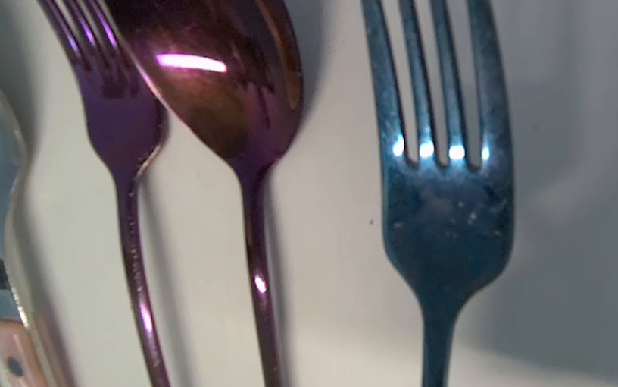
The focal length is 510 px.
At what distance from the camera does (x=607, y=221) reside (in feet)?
0.304

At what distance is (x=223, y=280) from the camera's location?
14.1cm

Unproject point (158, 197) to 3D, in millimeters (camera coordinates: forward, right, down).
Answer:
(143, -37, 1)

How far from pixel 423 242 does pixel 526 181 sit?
2.9 cm

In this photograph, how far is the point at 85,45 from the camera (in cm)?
13.4

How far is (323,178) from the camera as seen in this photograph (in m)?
0.120

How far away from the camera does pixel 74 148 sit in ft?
0.495

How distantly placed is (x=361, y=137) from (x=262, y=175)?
0.082 ft

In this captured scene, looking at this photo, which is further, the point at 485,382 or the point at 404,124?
the point at 485,382

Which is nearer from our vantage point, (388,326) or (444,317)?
(444,317)

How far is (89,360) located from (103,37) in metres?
0.092

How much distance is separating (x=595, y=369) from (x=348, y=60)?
3.25 inches

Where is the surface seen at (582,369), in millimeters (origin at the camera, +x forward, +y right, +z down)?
(102, 60, 36)

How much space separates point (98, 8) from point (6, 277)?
0.261ft

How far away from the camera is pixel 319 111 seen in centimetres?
11.6

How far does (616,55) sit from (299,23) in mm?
65

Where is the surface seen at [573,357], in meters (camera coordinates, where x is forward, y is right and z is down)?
(0.103, 0.058, 0.034)

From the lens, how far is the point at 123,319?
160 millimetres

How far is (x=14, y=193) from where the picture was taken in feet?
0.518

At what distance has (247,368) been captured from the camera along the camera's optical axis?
0.145 meters

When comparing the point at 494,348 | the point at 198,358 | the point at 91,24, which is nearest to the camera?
the point at 494,348

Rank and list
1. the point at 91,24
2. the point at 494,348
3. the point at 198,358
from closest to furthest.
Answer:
the point at 494,348 → the point at 91,24 → the point at 198,358

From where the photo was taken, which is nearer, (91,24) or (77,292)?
(91,24)
